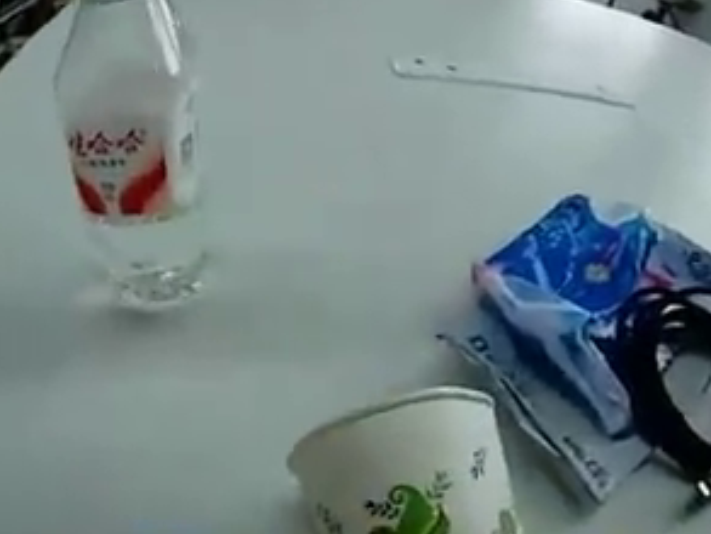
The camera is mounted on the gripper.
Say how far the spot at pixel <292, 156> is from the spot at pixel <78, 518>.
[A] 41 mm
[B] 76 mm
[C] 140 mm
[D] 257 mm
[D]
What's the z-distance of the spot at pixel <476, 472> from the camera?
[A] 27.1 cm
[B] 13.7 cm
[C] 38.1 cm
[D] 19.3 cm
[B]
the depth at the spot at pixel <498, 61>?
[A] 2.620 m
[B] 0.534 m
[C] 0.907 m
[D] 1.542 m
[B]
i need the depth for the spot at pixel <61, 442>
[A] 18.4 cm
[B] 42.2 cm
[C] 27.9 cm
[A]
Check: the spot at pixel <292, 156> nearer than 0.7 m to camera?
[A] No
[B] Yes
[B]
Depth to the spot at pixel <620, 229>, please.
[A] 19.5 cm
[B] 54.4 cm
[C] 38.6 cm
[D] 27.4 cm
[D]
